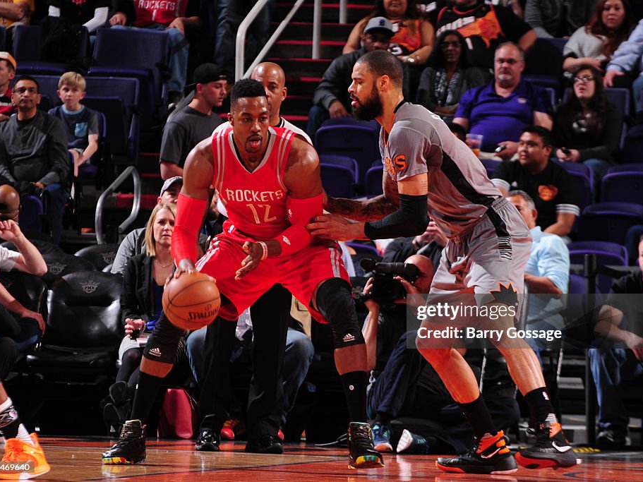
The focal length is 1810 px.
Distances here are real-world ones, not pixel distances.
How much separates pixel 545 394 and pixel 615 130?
28.2 ft

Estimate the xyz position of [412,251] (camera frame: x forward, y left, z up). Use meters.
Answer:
(12.15, -0.61, -0.07)

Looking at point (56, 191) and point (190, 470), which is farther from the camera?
point (56, 191)

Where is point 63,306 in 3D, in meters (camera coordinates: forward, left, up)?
(12.98, 1.84, -0.47)

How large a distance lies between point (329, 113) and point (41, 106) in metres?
2.83

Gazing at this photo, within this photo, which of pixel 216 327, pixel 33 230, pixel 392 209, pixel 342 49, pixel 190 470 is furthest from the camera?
pixel 342 49

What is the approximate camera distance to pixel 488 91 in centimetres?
1655

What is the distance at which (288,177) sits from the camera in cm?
835

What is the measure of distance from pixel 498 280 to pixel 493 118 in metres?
8.43

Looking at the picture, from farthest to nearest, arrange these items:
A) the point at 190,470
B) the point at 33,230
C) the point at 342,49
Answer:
1. the point at 342,49
2. the point at 33,230
3. the point at 190,470

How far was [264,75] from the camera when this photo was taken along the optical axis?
10269 millimetres

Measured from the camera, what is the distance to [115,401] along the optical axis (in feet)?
34.5

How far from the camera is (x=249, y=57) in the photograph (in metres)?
21.1

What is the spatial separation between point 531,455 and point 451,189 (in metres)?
1.29

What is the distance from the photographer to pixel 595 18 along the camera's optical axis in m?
18.5

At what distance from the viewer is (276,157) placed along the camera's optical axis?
8.40m

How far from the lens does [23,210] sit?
15051 millimetres

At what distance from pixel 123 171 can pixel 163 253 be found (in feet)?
16.6

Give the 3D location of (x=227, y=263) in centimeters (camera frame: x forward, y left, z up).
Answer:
(850, 44, -11)

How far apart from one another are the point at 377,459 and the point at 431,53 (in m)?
10.8

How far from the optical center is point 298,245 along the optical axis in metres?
8.33

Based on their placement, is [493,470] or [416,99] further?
[416,99]
